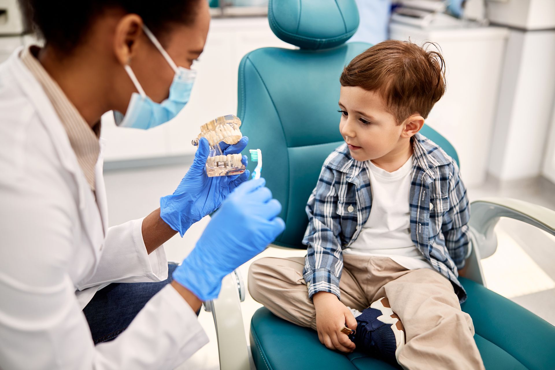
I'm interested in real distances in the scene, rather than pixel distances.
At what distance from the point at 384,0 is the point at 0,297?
244 centimetres

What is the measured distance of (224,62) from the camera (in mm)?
2814

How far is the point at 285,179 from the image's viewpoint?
1.29m

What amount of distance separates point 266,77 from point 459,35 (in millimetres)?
1528

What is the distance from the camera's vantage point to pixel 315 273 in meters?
1.12

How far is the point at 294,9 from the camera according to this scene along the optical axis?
4.09 feet

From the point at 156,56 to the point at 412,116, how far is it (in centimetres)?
69

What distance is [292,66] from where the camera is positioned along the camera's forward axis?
1316 mm

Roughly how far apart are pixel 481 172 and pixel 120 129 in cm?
232

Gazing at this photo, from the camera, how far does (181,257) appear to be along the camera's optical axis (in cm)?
219

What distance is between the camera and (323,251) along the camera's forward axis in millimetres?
1174

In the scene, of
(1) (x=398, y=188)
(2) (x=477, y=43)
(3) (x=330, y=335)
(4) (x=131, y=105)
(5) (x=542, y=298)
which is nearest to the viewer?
(4) (x=131, y=105)

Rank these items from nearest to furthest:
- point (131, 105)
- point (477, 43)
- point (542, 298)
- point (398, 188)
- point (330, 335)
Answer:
point (131, 105), point (330, 335), point (398, 188), point (542, 298), point (477, 43)

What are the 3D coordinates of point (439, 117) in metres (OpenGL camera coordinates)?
(0.92, 0.39, -2.50)

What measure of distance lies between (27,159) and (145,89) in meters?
0.23

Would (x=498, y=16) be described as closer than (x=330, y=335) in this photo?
No

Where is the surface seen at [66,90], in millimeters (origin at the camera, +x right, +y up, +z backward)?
(-369, 165, -768)

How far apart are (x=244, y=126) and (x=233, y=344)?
1.95 feet

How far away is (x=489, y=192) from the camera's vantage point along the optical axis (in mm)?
2701

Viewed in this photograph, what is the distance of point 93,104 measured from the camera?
2.62 ft

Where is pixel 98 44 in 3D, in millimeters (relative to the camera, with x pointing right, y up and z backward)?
(-295, 231, -725)

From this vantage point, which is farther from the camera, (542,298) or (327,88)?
(542,298)

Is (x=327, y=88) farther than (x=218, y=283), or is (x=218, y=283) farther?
(x=327, y=88)
